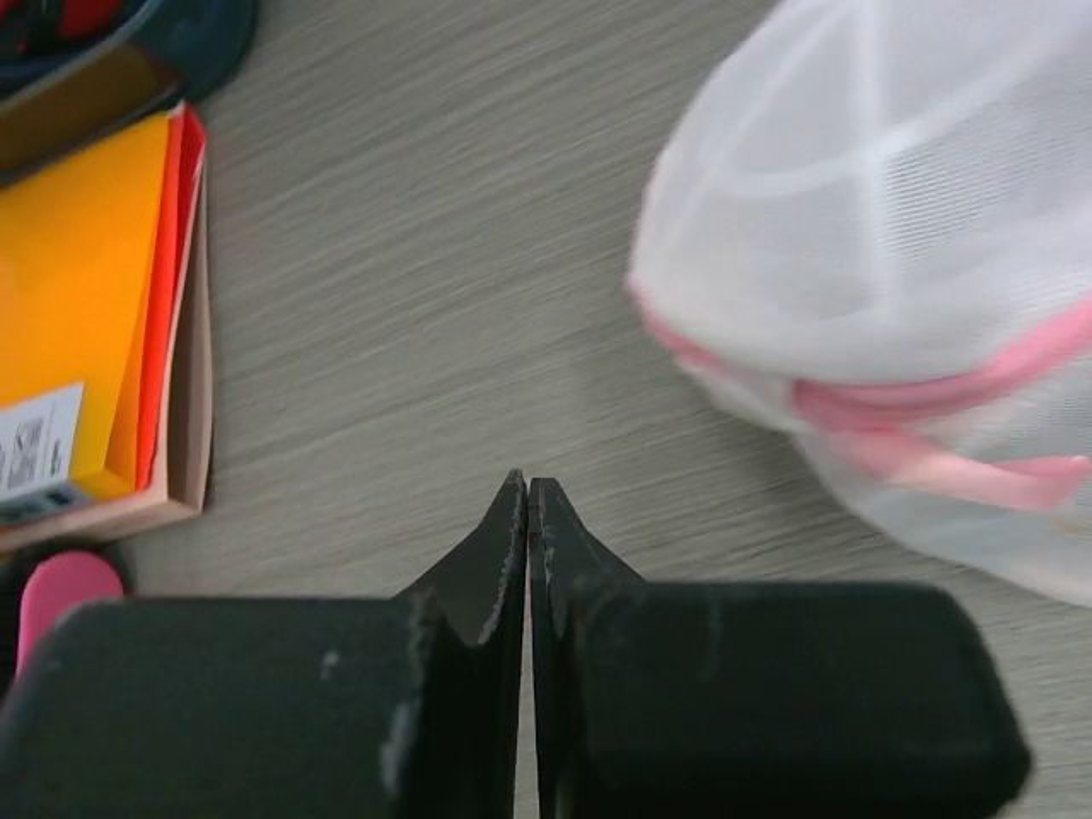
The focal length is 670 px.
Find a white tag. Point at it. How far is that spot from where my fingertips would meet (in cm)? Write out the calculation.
Where the fingertips would meet: pixel (532, 495), depth ≈ 14.9 cm
White tag: pixel (40, 425), depth ≈ 33.6 cm
Ahead = object depth - fingertip depth = 33.6 - 14.9 = 18.7 cm
Right of the fingertips ≈ -25.4 cm
Down from the fingertips ≈ -1.2 cm
Straight-line distance = sqrt(ahead^2 + right^2 + down^2) = sqrt(18.7^2 + (-25.4)^2 + (-1.2)^2) = 31.6 cm
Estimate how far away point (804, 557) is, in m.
0.25
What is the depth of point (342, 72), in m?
0.39
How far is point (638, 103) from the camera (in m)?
0.32
